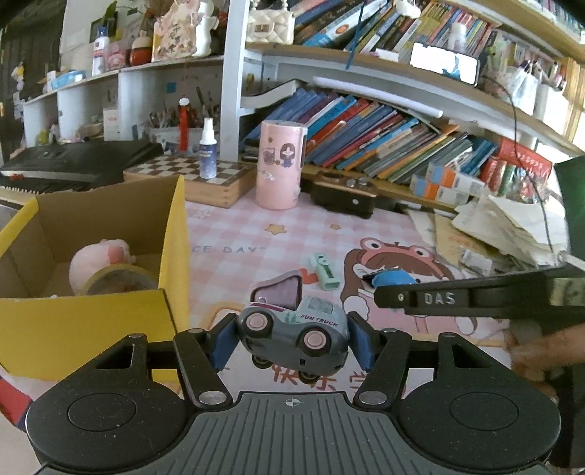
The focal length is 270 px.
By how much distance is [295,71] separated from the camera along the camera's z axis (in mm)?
675

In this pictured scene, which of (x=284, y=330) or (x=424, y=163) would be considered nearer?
(x=284, y=330)

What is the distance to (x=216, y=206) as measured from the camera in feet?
1.633

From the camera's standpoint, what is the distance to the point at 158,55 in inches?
18.46

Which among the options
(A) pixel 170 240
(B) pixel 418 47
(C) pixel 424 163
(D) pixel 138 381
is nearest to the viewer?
(D) pixel 138 381

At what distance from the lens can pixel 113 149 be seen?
0.611 m

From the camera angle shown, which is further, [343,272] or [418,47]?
[418,47]

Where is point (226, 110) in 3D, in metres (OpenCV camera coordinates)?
(-0.151, -0.312, 0.532)

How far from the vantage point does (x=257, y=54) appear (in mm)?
531

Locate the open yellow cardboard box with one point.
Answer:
(176, 234)

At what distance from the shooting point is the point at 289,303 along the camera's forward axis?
0.141 m

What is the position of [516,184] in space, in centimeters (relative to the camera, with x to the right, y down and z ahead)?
(56.5, -17.1, 51.0)

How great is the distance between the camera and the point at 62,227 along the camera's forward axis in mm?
282

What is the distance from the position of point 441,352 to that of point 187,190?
0.513 meters

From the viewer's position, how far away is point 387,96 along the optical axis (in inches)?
19.91

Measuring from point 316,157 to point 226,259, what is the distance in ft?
1.280

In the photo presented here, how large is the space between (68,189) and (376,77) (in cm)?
81.1

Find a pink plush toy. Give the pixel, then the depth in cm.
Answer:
[102, 258], 22.7 cm

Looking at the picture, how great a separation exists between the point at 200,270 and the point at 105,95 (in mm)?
1087
